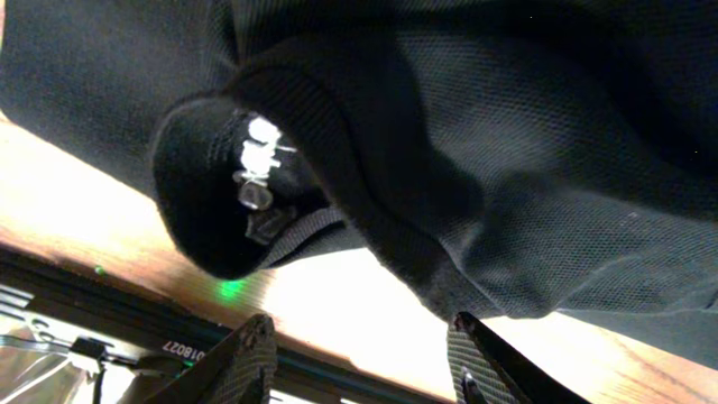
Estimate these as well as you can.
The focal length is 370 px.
Prompt: Which is closer to where the photo was taken from, the spot at pixel (31, 242) or the spot at pixel (398, 379)?
Response: spot at pixel (31, 242)

Prompt: Is the camera more than 0.48 metres away from the spot at pixel (436, 328)? Return a boolean.
Response: false

Prompt: how far is the spot at pixel (141, 248) from the spot at pixel (31, 242) in real life
Answer in meters.
Response: 0.076

Prompt: Figure out whether the spot at pixel (141, 248) or the spot at pixel (45, 45) is nearer the camera.
Response: spot at pixel (45, 45)

Prompt: The spot at pixel (398, 379) from the spot at pixel (11, 82), distance (meters)?
Response: 0.259

Prompt: Kindly provide the distance between the spot at pixel (436, 328) and the spot at pixel (45, 45). Answer in meters.
Response: 0.203

